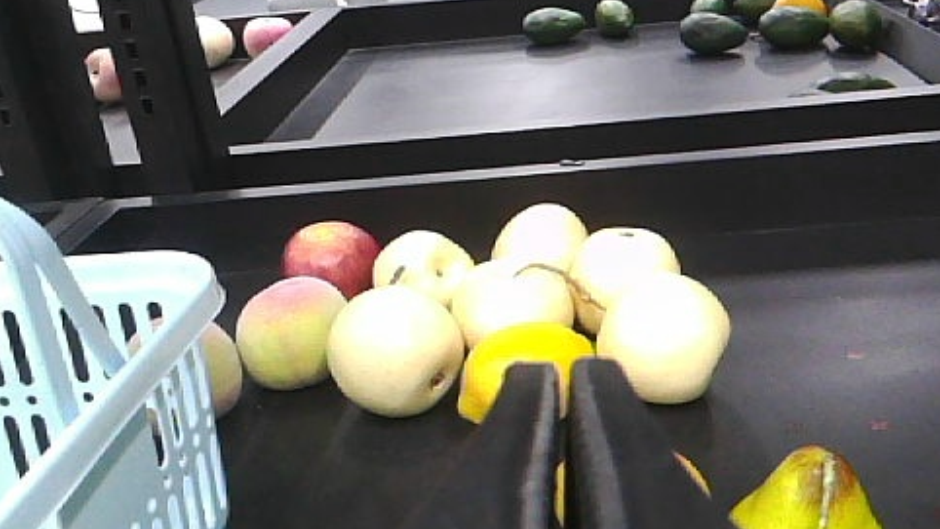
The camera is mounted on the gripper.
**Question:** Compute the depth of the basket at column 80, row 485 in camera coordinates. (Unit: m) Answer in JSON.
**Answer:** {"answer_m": 0.386}

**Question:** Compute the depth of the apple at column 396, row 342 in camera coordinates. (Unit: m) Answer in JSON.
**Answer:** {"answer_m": 0.599}

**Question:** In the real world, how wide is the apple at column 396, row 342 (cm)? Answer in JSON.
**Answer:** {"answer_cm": 8.2}

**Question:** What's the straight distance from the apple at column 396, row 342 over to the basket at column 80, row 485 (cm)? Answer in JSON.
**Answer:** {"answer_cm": 23.3}

